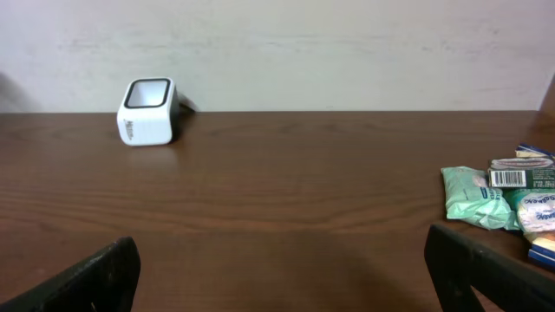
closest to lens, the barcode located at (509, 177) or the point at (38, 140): barcode located at (509, 177)
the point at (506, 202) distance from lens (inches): 12.4
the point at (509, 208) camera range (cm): 30.8
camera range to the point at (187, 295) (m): 0.257
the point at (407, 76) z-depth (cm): 55.2
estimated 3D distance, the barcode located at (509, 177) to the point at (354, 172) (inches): 7.2
